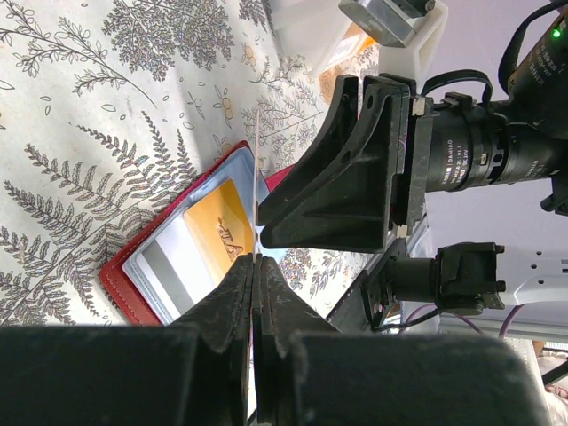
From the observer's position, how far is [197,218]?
0.245 metres

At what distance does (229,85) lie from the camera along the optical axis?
29.3cm

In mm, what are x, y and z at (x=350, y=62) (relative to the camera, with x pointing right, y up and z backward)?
(87, 200, -513)

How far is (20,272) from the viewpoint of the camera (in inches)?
6.29

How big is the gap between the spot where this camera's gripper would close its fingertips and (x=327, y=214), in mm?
105

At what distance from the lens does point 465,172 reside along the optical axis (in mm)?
247

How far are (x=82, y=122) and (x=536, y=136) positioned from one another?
0.872 feet

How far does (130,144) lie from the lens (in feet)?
0.701

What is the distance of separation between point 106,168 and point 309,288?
0.240 metres

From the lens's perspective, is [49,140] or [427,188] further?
[427,188]

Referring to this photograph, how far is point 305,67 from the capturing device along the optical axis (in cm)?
40.1

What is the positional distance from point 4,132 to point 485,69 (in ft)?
2.492

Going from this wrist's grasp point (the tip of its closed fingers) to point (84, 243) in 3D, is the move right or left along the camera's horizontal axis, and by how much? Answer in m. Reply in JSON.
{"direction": "left", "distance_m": 0.089}

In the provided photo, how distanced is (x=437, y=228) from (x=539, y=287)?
0.404 m

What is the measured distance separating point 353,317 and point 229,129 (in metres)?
0.288

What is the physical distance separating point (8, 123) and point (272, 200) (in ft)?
0.546

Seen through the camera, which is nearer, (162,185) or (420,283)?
(162,185)

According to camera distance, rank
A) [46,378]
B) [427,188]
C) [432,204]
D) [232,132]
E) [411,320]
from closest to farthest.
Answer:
[46,378] → [427,188] → [232,132] → [411,320] → [432,204]

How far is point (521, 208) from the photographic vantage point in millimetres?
749

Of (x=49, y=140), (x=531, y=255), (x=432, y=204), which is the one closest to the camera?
(x=49, y=140)

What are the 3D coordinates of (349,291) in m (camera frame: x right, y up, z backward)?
(0.077, -0.094, -0.461)

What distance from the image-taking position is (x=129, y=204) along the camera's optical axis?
0.689 feet

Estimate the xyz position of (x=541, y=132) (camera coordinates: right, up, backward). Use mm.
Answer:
(160, 50, -246)

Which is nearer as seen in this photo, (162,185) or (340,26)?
(162,185)

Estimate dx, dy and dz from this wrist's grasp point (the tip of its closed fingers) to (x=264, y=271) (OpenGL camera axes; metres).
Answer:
(0.005, 0.002, 0.028)

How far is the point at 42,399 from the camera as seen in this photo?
28 mm

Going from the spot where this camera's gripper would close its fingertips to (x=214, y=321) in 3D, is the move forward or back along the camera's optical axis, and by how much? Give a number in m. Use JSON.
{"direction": "back", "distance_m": 0.068}
